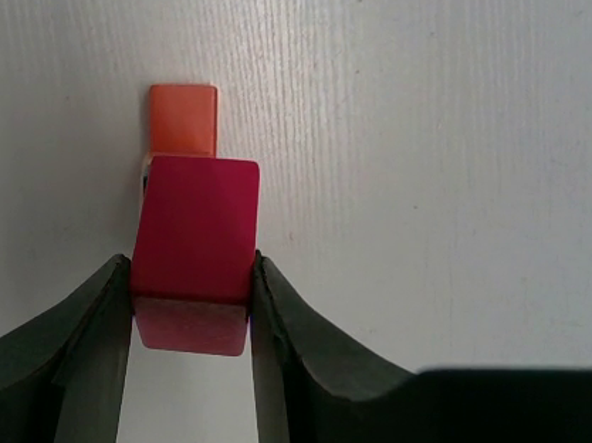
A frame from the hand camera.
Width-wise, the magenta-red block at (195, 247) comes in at 3.0 centimeters.
